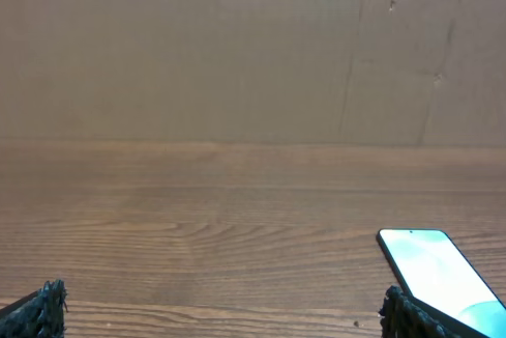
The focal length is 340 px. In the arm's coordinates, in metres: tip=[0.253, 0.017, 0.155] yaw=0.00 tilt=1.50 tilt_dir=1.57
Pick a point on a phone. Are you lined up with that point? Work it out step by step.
Phone: pixel (437, 275)
Where the gripper would land if lowered vertically: below the picture
Offset right in the picture ≈ 0.203 m
Offset up in the picture ≈ 0.167 m
Picture right, in the arm's axes = (cos(yaw), sin(yaw)) = (cos(0.00), sin(0.00)) = (1.000, 0.000)
Picture up, in the arm's axes = (-sin(yaw), cos(yaw)) = (0.000, 1.000)
Move = offset right · picture right + offset up · picture up = 0.203 · (1.000, 0.000) + 0.167 · (0.000, 1.000) = (0.203, 0.167) m
Goal = tip + move = (0.253, 0.017) + (0.203, 0.167) = (0.456, 0.184) m
Length of the move = √(0.203² + 0.167²) = 0.263 m
Lined up (within 0.02 m)? 0.263 ≥ 0.02, so no
